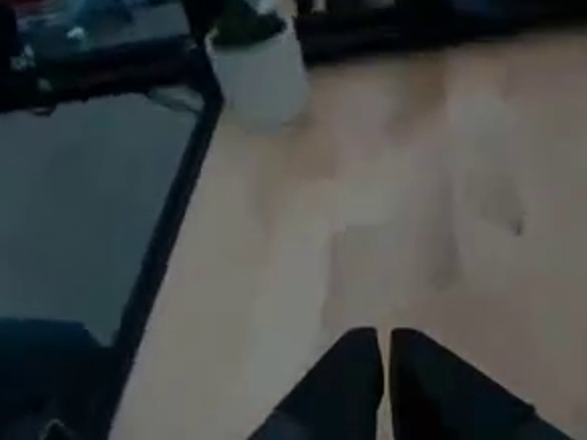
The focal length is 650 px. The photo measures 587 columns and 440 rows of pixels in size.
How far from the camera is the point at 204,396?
0.377 m

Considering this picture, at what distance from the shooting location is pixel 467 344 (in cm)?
35.6

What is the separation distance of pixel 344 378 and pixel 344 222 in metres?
0.378

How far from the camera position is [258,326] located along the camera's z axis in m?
0.406

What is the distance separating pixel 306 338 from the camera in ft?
1.275

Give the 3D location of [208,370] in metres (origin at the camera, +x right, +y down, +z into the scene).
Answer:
(-0.051, 0.091, 0.391)

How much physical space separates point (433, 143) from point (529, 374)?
0.710 ft

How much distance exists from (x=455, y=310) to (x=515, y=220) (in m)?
0.083

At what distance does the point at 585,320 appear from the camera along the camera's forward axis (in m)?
0.347

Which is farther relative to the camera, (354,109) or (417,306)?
(354,109)

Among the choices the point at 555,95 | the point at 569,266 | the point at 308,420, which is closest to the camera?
the point at 308,420

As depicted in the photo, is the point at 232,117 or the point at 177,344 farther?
the point at 232,117

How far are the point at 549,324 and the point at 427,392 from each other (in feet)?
0.998

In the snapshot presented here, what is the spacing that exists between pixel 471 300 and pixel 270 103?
277mm

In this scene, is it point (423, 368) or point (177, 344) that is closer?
point (423, 368)

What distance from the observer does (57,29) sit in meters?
2.754

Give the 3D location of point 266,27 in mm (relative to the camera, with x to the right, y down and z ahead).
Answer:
(-22, -160, 550)

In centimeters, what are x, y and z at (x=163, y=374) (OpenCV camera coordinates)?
(-7.9, 9.5, 39.8)

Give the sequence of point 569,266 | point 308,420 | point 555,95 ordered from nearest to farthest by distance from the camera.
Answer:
point 308,420 < point 569,266 < point 555,95

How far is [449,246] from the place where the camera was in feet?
1.361

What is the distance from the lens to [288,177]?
20.22 inches

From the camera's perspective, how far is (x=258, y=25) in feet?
1.806

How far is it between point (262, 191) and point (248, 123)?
0.105 meters
